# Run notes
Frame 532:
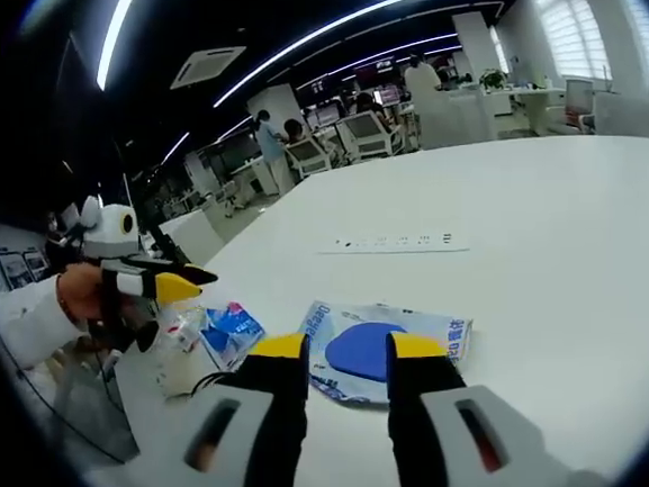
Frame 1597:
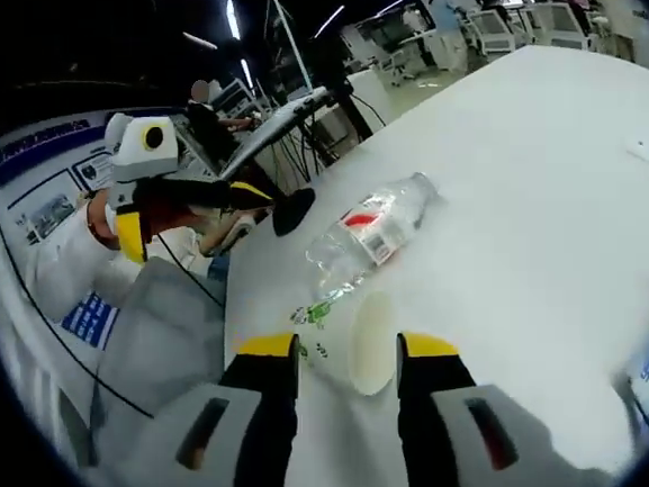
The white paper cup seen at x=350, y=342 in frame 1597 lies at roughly 131 mm from the camera.
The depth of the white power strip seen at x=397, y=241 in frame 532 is 422 mm.
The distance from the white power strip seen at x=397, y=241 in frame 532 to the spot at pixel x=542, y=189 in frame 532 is 350 mm.
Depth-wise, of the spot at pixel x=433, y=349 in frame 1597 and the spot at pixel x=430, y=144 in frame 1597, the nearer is the spot at pixel x=433, y=349 in frame 1597.
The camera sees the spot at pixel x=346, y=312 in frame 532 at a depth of 312 mm.
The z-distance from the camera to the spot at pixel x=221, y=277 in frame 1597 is 746 mm.
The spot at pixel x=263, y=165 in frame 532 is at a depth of 4101 mm.
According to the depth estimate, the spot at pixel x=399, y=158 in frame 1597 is 350 mm from the camera.
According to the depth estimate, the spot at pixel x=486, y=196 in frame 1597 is 201 mm from the camera.
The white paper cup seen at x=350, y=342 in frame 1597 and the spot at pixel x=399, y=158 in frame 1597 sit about 312 mm from each other.
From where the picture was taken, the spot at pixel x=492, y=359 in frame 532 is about 178 mm away.
